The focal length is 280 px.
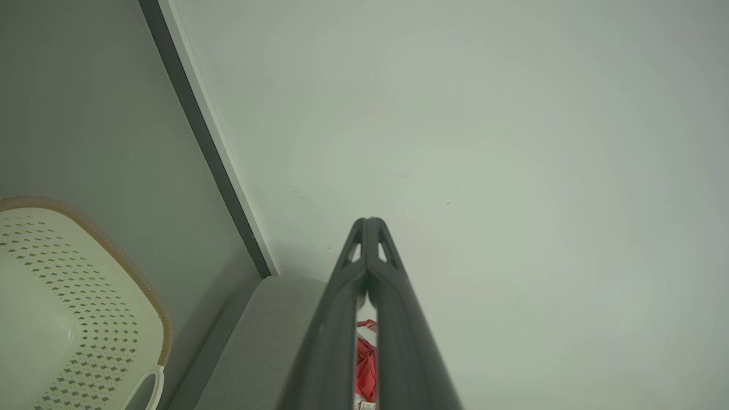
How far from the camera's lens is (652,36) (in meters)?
0.402

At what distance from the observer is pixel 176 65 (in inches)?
20.50

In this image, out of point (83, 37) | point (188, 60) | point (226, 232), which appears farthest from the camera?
point (226, 232)

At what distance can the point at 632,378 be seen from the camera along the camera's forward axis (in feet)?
2.592

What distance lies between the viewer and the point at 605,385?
844mm

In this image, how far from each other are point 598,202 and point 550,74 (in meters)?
0.270

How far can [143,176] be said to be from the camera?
0.509m

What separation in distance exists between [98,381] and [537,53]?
2.778ft

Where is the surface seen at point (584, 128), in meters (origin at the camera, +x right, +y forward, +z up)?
(0.379, 0.466, 0.152)

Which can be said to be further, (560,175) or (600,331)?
(600,331)

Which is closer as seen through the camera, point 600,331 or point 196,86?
point 196,86

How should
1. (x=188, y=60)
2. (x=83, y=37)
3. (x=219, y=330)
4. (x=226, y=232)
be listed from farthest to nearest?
(x=226, y=232)
(x=219, y=330)
(x=188, y=60)
(x=83, y=37)

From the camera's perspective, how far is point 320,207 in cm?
68.9

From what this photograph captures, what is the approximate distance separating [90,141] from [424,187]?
2.053 feet

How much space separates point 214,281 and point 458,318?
26.80 inches

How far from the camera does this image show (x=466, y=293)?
0.736 meters

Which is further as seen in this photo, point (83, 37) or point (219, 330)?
point (219, 330)

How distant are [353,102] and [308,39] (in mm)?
137

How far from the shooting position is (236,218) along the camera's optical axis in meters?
0.724

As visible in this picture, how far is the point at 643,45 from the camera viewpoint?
405 millimetres

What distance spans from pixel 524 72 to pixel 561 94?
7.3 centimetres

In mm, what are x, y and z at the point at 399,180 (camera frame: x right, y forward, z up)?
(77, 644, 83)

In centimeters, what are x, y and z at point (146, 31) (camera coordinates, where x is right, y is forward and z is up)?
(-43.3, 51.0, 36.3)
